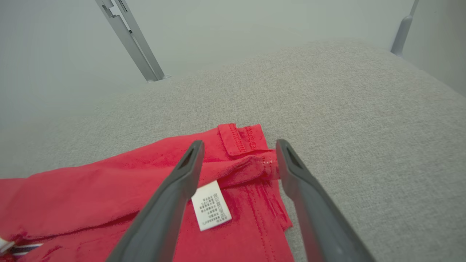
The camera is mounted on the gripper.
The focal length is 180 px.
Say the depth of the garment at x=70, y=207. Reply in plain English.
Answer:
About 172 mm from the camera.
Please work out how wide the white tag at x=211, y=208 is. Reply in plain English.
Answer:
26 mm or so.
Need depth of the white tag at x=211, y=208 from the camera. Reply in plain English.
Answer:
That's 140 mm.
